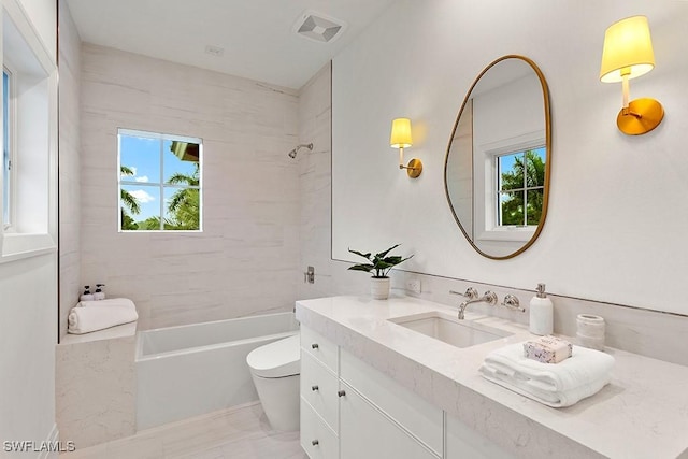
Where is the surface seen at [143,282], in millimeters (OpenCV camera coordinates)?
(-1669, 438, 2854)

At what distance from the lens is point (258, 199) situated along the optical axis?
335cm

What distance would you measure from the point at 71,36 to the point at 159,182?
1.21 meters

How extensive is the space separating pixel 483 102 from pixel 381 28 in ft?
3.59

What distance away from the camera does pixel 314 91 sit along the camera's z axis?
3.22 metres

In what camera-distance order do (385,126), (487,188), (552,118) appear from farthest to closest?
(385,126) > (487,188) > (552,118)

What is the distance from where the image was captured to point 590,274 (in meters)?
1.22

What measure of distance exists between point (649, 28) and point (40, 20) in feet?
8.44

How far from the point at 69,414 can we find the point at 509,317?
254 cm

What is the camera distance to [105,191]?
8.92ft

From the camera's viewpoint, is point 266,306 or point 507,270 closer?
point 507,270

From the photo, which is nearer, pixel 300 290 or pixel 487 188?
pixel 487 188

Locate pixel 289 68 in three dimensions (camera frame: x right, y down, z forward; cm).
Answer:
(-49, -145, 308)

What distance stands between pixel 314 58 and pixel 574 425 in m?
2.95

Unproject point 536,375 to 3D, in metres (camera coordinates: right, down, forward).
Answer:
(0.46, 0.35, 0.82)

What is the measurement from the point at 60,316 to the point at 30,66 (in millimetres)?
1405

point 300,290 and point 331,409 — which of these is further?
point 300,290

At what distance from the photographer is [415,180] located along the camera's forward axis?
80.0 inches

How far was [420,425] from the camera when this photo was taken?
107cm

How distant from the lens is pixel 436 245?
1869mm

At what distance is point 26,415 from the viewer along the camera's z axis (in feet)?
5.05

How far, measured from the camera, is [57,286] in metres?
2.03

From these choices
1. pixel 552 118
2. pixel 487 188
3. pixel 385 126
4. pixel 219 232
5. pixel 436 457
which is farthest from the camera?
pixel 219 232
